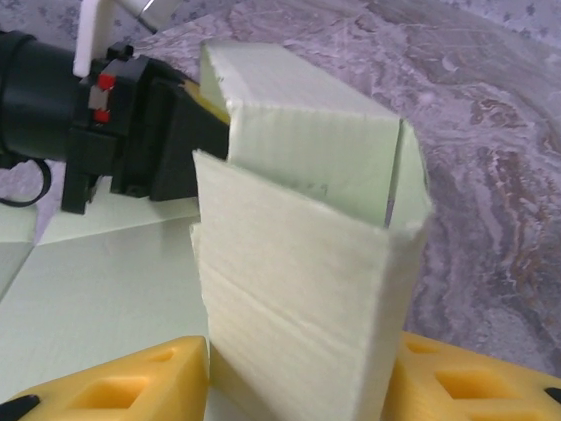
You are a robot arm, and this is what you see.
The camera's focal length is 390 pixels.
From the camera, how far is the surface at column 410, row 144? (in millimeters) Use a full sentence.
The camera is separated from the surface at column 410, row 144 by 75 mm.
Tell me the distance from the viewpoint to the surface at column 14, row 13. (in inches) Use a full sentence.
Looking through the camera, the surface at column 14, row 13 is about 20.3 in away.
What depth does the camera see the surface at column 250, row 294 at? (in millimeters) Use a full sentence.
The depth of the surface at column 250, row 294 is 71 mm.
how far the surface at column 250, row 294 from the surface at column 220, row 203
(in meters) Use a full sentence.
The segment joining the surface at column 250, row 294 and the surface at column 220, row 203 has a length of 0.017 m.
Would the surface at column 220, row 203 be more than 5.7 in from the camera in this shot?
no
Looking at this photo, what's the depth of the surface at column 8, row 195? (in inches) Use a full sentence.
The depth of the surface at column 8, row 195 is 15.5 in.
